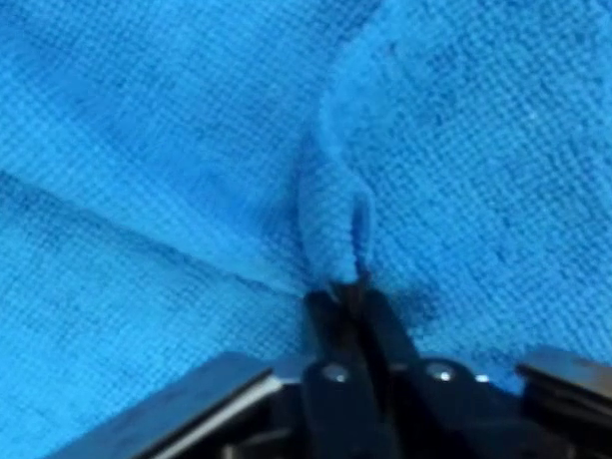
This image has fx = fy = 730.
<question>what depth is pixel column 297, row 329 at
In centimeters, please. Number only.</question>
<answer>16.9</answer>
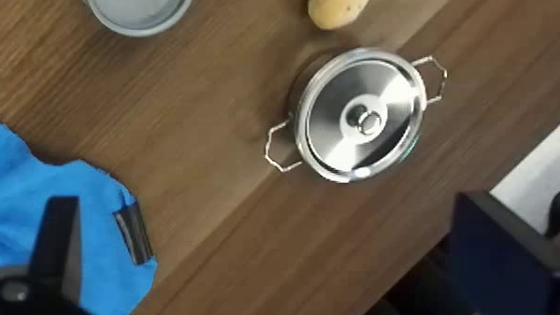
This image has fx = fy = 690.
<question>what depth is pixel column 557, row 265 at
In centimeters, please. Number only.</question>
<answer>13.8</answer>
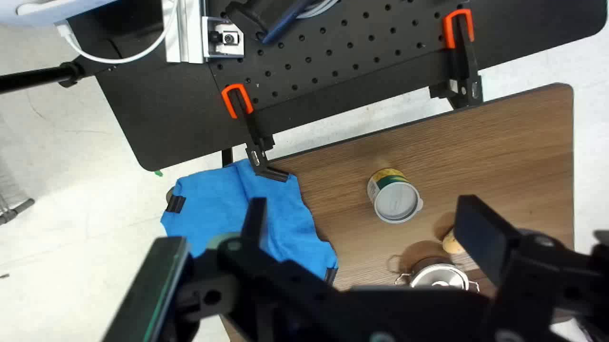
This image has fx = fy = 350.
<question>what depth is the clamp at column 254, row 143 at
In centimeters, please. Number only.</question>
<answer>43.6</answer>
